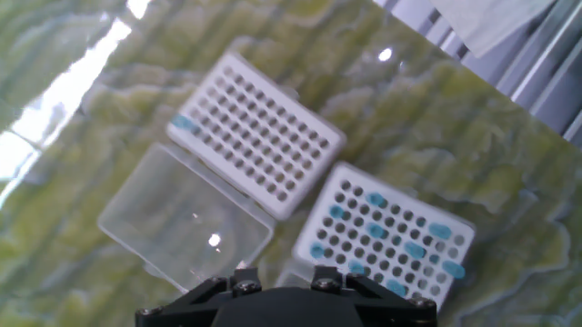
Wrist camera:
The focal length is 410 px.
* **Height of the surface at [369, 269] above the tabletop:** 5.8 centimetres.
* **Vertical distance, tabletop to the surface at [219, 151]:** 5.4 centimetres.
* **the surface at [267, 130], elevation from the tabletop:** 5.4 centimetres.
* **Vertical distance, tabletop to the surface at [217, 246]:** 0.0 centimetres.
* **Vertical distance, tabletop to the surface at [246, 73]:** 5.4 centimetres.
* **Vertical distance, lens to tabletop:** 37.0 centimetres.
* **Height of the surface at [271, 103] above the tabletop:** 5.3 centimetres.
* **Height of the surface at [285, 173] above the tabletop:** 5.7 centimetres.
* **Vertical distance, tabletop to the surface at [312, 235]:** 5.7 centimetres.
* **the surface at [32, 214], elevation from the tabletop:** 0.0 centimetres.
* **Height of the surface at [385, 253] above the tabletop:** 5.7 centimetres.
